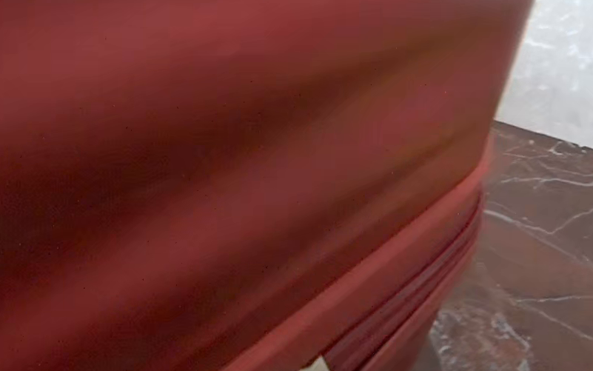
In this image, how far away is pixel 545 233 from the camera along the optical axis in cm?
33.9

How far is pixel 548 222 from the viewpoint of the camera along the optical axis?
34.5 centimetres

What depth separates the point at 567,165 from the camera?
390 mm

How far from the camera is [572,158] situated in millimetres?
397

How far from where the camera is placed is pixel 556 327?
0.29m

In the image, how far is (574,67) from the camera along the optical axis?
15.83 inches

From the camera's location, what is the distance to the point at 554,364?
27.2 cm

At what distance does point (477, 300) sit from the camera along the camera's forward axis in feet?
0.97

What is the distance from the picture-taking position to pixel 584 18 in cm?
37.9
